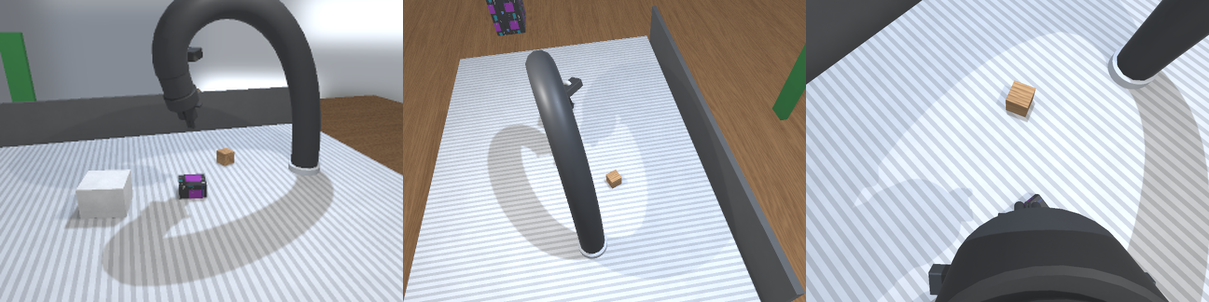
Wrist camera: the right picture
camera depth of the cube @ (1019, 98)	12 inches
distance from camera to the point at (938, 231)	12 inches
lens-to-point at (839, 5) distance	13 inches
depth to the point at (1206, 108)	14 inches
depth at the point at (926, 151)	13 inches
the cube @ (1019, 98) ↔ the point at (816, 277) distance	17 inches
